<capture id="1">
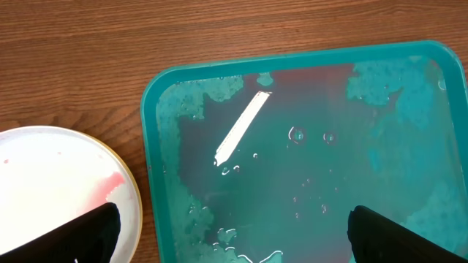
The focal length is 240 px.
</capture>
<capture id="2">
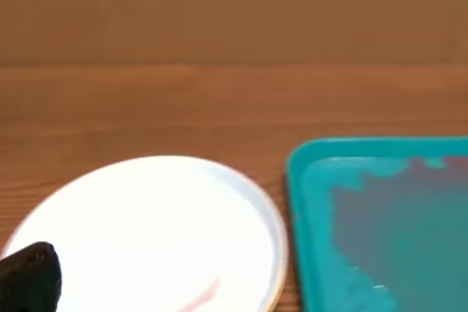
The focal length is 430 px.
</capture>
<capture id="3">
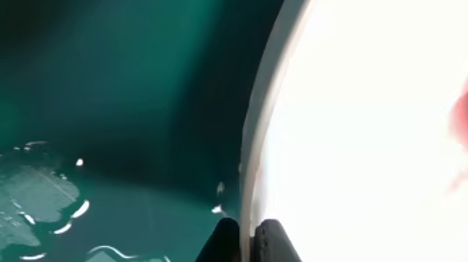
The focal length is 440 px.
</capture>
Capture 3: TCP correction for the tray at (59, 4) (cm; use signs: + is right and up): -2.9, 5.3
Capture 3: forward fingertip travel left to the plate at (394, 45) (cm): 1.7
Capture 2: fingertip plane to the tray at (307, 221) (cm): 19.7
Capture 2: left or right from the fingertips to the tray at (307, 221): right
